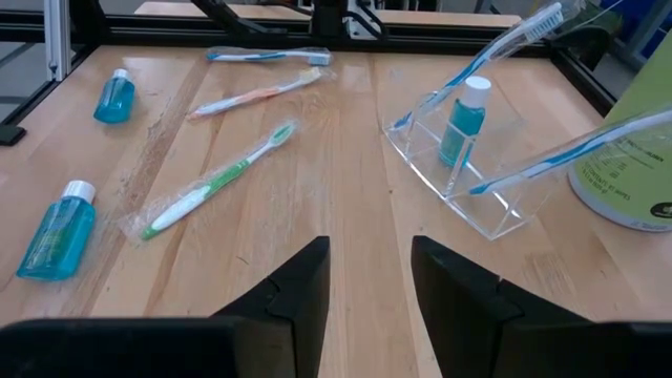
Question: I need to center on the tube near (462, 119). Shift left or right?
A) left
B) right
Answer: B

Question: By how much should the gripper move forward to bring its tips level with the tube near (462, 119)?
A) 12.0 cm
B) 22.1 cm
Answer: B

